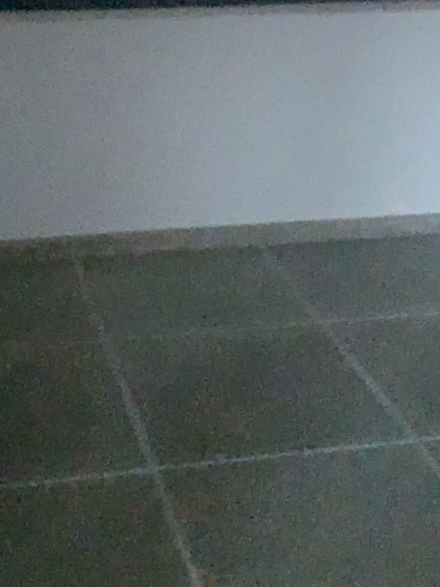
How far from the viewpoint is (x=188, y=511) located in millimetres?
2824

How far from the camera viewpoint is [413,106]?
4.33m

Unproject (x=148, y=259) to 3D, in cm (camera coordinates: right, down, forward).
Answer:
(-25, -12, 417)

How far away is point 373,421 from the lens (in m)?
3.22

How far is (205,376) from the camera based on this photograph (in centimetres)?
342

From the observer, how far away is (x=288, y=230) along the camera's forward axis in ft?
14.4

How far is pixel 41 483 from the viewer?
290 cm

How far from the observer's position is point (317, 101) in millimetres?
4222

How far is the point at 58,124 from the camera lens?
4.01 metres

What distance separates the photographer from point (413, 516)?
2.85 metres
